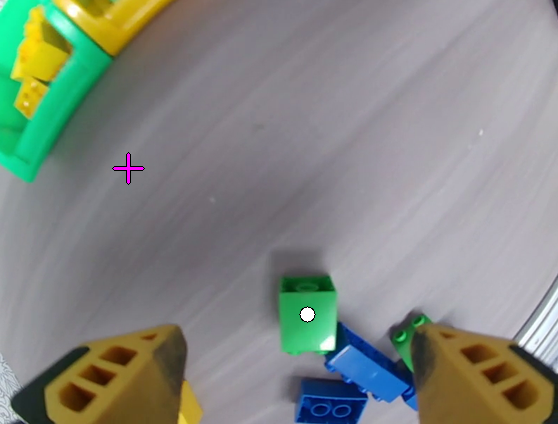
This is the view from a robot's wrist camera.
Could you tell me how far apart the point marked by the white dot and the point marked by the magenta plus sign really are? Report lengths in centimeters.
15.1 centimetres.

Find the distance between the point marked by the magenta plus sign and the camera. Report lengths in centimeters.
18.5 centimetres.

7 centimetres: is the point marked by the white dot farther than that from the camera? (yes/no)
Yes.

